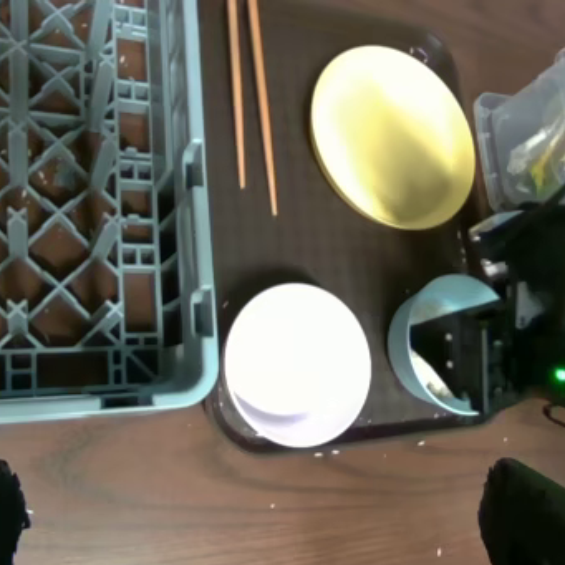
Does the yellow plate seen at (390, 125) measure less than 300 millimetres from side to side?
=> Yep.
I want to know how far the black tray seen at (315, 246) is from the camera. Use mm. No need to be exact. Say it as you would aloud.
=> Four hundred seventy-two millimetres.
